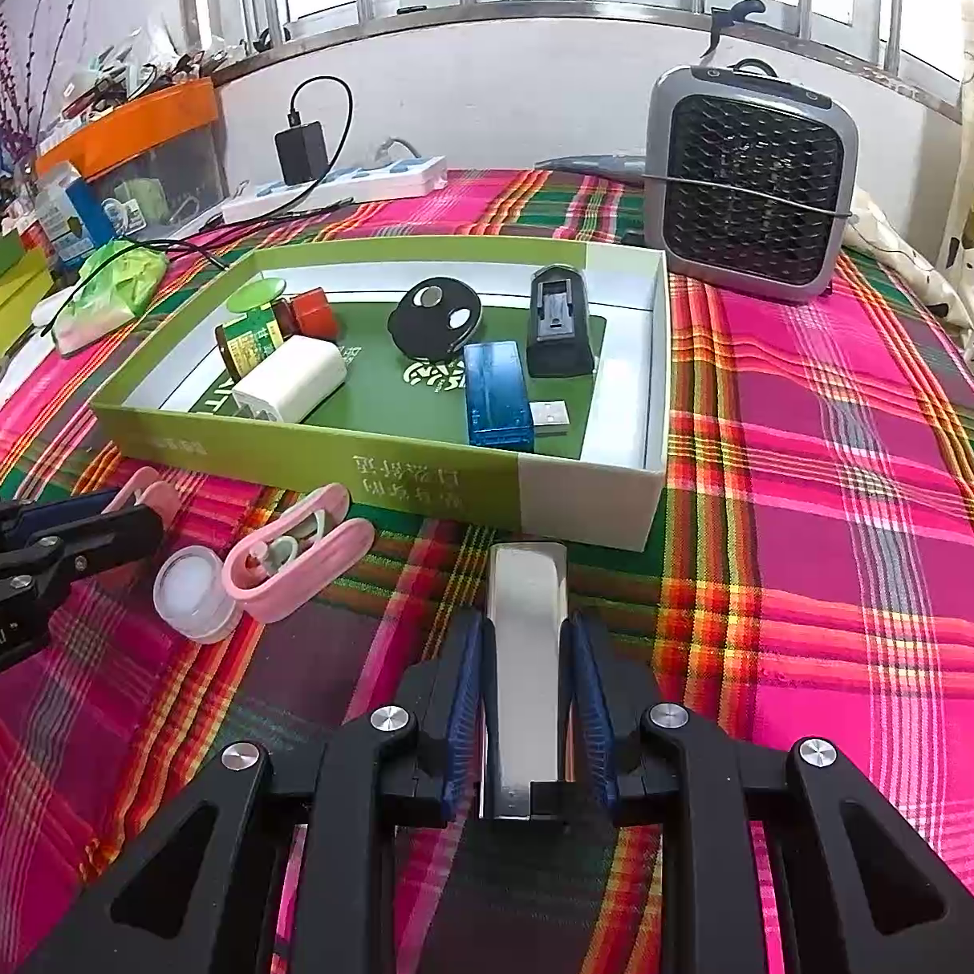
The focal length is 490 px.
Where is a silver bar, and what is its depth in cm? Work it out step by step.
Location: (526, 606)
Endpoints: (493, 680), (560, 682)
Span in pixels = sqrt((560 - 493)^2 + (682 - 680)^2) = 67 px
Physical span ≈ 1.6 cm
Depth = focal length * physical span / span in pixels = 490 * 1.6 / 67 = 11.7 cm
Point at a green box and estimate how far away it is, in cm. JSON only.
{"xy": [602, 498], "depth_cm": 12.9}
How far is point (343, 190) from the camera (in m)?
0.387
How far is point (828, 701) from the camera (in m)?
0.110
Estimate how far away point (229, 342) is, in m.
0.184
